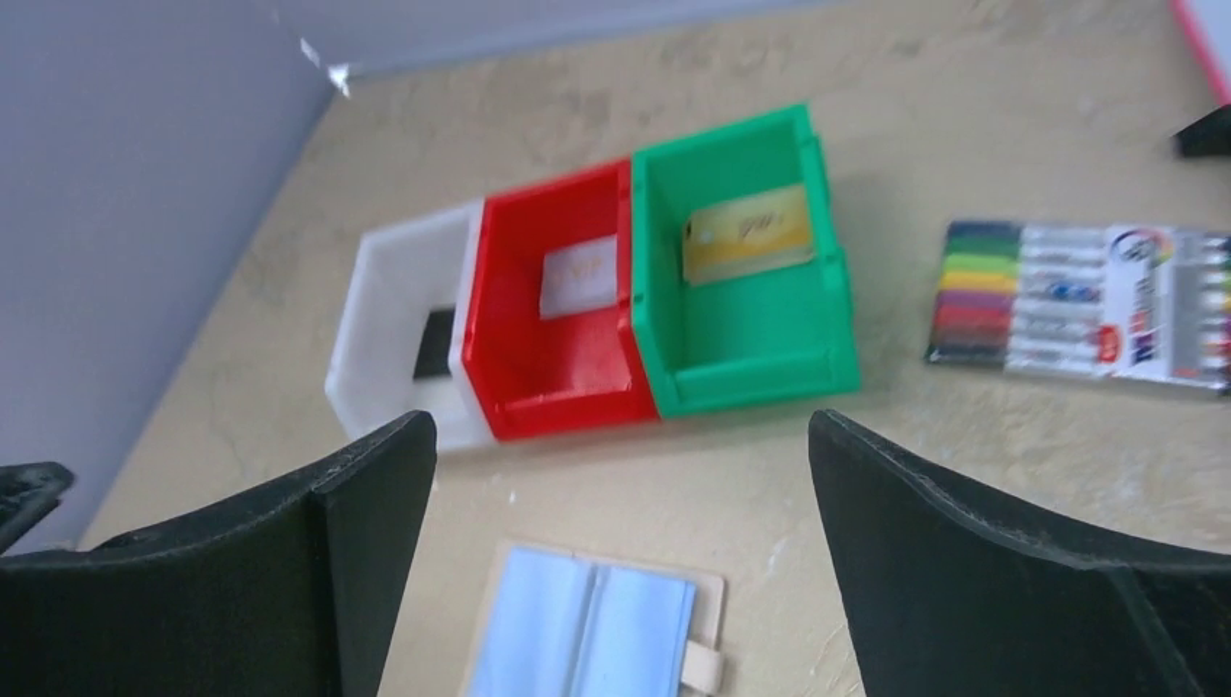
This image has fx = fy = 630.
1. Is the green bin at (745,340) too wide for gripper fingers that max out at 20 cm?
A) Yes
B) No
B
2. In camera-relative terms, what left/right, up/down and forward/back movement carries the white plastic bin at (412,279) to the position of the green bin at (745,340)?
A) 26.1 cm to the right / 5.5 cm down / 10.8 cm back
B) 26.1 cm to the left / 5.5 cm down / 10.8 cm back
C) 26.1 cm to the right / 5.5 cm up / 10.8 cm back
D) 26.1 cm to the left / 5.5 cm up / 10.8 cm back
A
